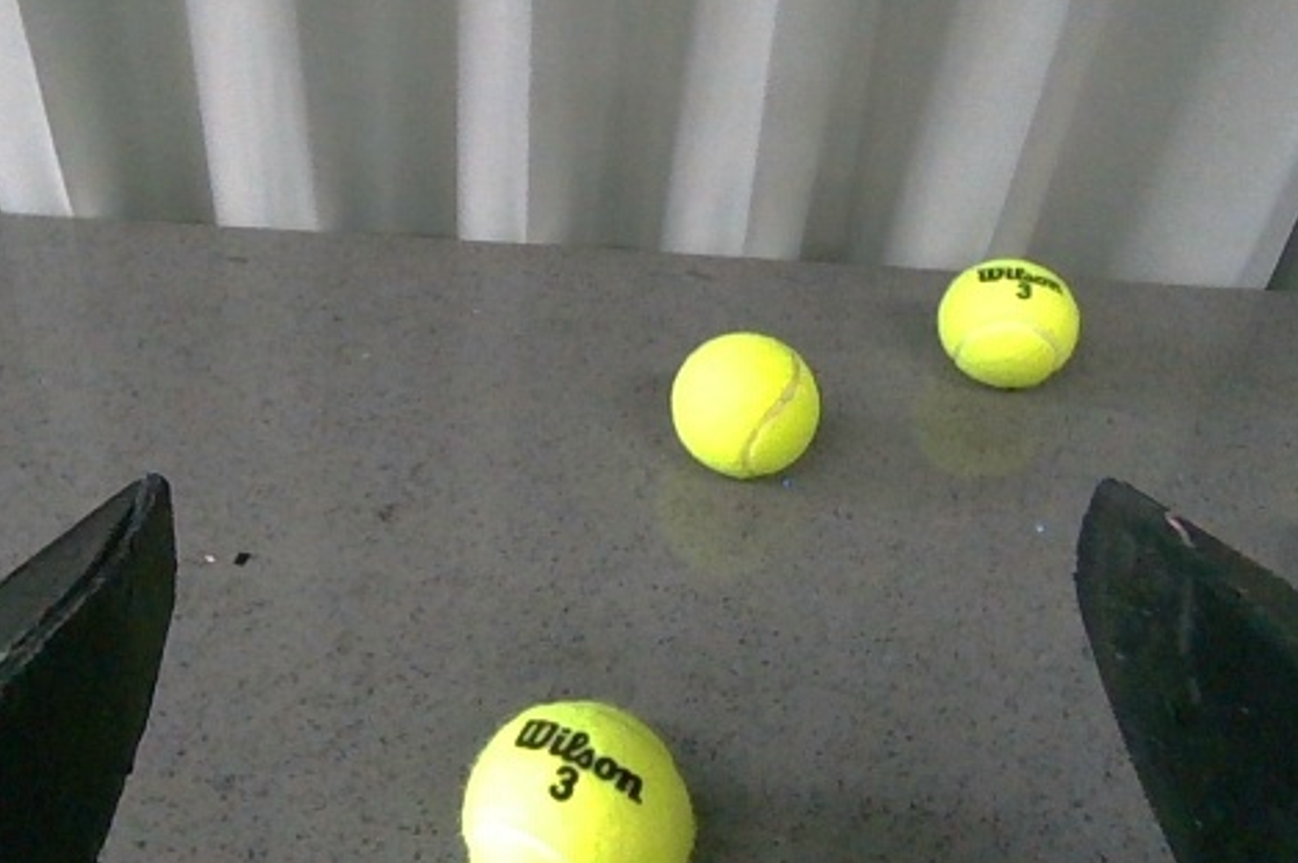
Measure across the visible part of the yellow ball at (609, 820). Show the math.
Actual size ≈ 6.8 cm
Edge pixels: (460, 820), (696, 820)
Size in the image = 696 − 460 = 236 px
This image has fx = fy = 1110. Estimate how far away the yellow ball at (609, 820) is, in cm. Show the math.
Depth = focal length × actual size / size in the image = 1110 × 6.8 / 236 = 32.0 cm
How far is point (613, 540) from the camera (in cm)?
47.3
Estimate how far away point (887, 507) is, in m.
0.499
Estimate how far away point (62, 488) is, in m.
0.487
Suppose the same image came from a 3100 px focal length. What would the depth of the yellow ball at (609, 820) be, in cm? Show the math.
Depth = focal length × actual size / size in the image = 3100 × 6.8 / 236 = 89.3 cm
